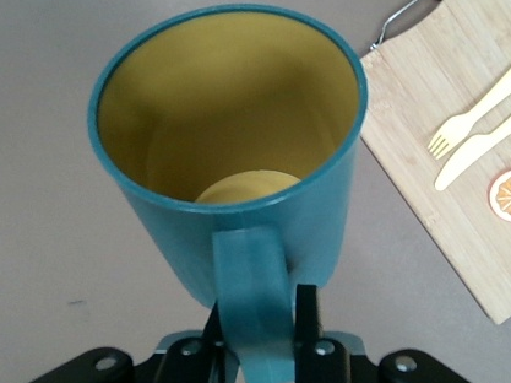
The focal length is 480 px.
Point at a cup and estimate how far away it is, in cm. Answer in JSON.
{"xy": [224, 116], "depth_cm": 18.1}
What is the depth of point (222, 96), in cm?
17.4
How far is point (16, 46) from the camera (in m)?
0.502
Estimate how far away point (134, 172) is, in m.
0.153
